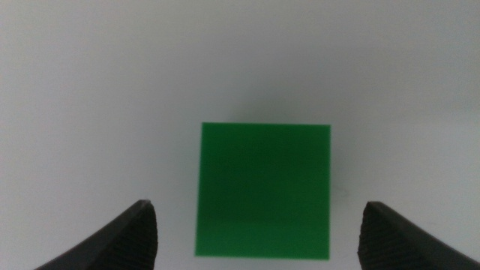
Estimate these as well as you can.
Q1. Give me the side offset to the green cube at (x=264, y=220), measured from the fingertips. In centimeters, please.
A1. Right: 0.3 cm

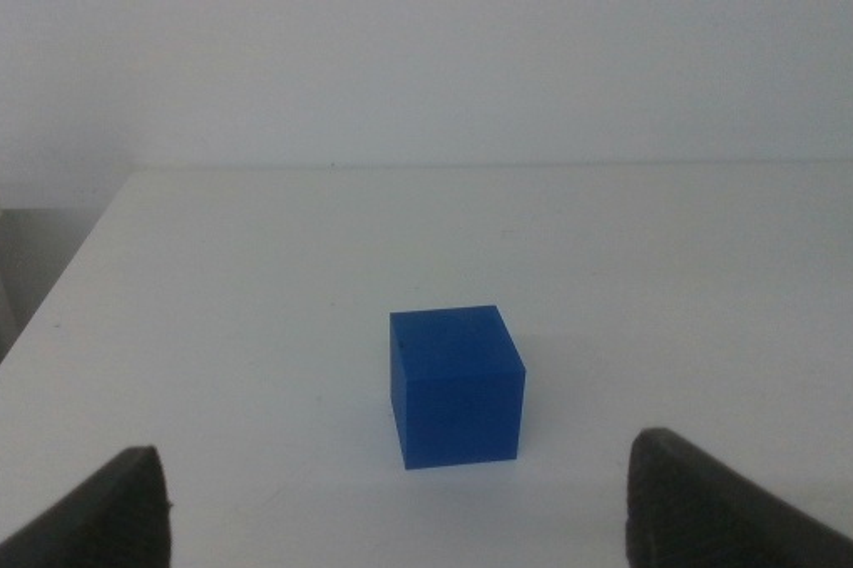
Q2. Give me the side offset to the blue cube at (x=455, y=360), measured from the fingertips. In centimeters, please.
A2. Right: 2.8 cm

